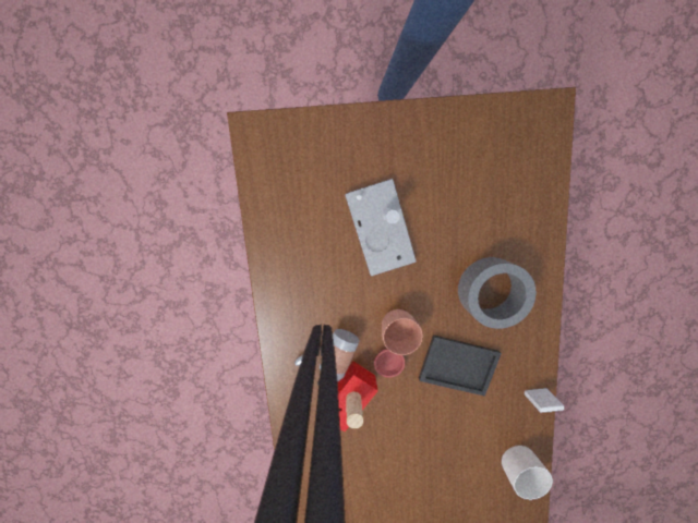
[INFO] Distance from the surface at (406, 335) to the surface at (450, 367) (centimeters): 10
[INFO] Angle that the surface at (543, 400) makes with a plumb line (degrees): 0
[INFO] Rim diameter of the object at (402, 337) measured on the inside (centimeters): 6
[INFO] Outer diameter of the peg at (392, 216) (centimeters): 2
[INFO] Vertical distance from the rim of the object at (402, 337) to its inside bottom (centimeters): 4
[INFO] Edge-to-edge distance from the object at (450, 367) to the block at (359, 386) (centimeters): 8
